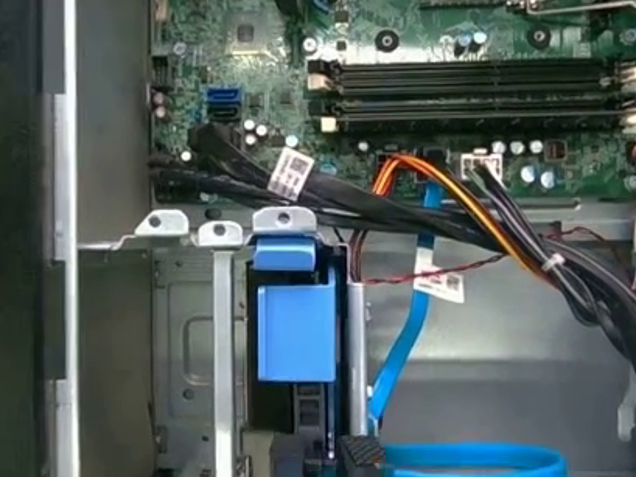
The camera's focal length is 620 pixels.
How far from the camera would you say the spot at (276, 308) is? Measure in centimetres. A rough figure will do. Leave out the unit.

17

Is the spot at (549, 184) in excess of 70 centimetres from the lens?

Nope

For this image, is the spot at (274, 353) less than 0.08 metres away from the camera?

Nope

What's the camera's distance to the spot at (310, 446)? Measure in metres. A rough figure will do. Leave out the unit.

0.17

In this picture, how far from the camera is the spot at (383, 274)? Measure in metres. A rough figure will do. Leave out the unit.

0.33

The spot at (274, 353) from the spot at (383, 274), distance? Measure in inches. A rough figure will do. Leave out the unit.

6

